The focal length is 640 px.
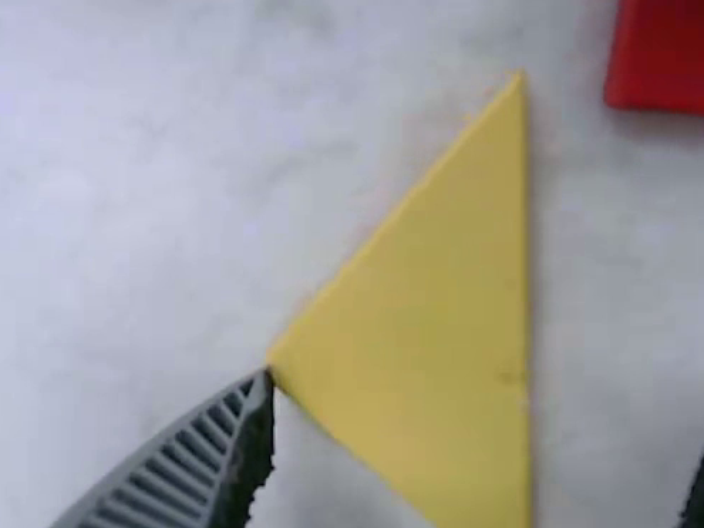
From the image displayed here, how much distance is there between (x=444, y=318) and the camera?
0.377 ft

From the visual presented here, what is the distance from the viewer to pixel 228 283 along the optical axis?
0.122 metres

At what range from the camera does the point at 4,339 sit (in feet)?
0.437

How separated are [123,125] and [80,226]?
2.2 centimetres

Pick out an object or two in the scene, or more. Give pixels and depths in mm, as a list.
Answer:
- yellow triangle (441, 365): 117 mm

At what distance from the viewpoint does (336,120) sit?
0.111 meters

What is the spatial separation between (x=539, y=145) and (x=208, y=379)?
0.249ft

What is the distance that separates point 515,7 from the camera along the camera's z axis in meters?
0.103

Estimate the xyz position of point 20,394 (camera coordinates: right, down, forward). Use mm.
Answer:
(-72, 29, 136)

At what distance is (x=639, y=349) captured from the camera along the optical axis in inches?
4.46

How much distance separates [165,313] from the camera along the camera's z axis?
4.95 inches

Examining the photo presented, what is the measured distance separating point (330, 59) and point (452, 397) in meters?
0.064

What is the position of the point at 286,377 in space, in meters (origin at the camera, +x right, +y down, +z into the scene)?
(-0.013, 0.022, 0.124)

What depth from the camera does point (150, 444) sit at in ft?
0.322

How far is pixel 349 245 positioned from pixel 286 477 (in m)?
0.051
